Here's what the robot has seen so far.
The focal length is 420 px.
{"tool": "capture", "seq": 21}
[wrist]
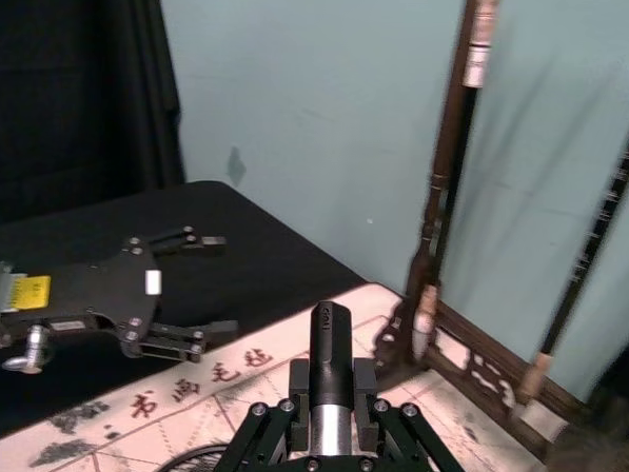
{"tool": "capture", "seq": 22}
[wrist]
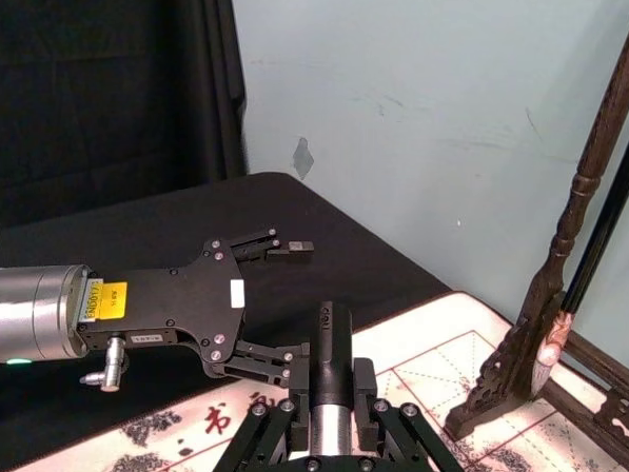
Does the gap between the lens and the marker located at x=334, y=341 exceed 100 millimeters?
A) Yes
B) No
A)
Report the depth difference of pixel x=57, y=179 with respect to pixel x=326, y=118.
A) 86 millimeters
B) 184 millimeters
B)
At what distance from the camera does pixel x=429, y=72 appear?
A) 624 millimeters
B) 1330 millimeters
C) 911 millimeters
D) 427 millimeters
D)
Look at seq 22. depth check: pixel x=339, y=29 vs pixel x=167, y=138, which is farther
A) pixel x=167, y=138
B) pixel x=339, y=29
A)
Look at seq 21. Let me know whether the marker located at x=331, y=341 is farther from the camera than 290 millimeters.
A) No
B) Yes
A)
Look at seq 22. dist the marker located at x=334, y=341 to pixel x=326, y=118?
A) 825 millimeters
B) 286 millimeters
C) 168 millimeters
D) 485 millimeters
D)
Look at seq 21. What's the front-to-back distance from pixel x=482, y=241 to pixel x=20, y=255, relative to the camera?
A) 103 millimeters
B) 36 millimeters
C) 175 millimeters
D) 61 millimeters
C)
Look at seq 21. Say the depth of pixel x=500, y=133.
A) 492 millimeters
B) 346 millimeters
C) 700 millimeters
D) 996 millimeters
B)
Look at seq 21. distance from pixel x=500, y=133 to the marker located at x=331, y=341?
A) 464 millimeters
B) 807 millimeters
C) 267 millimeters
C)
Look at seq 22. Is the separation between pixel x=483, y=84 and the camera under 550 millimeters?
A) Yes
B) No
A)
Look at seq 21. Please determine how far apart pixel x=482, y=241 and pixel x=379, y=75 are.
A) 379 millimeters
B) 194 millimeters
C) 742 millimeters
B)
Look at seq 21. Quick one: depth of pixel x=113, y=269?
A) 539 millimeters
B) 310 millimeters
B)
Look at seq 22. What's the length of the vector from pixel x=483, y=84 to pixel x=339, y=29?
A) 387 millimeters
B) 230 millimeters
B)
